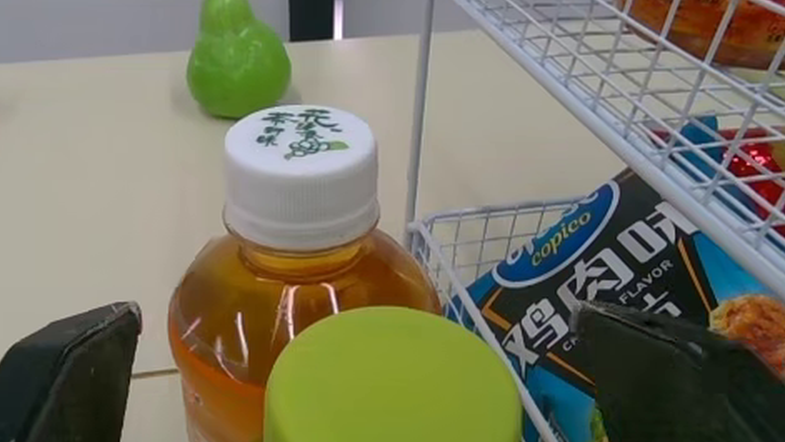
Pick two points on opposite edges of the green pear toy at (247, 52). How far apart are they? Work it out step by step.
Real size ~ 6.8 cm
Edge pixels: (190, 52), (287, 52)
Apparent size = 287 - 190 = 97 px
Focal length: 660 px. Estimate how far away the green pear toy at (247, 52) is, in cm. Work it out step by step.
Depth = focal length * real size / apparent size = 660 * 6.8 / 97 = 46.3 cm
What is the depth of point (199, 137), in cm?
45.2
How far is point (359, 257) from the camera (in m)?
0.132
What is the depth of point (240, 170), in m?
0.118
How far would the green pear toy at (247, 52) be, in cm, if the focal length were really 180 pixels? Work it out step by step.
Depth = focal length * real size / apparent size = 180 * 6.8 / 97 = 12.6 cm
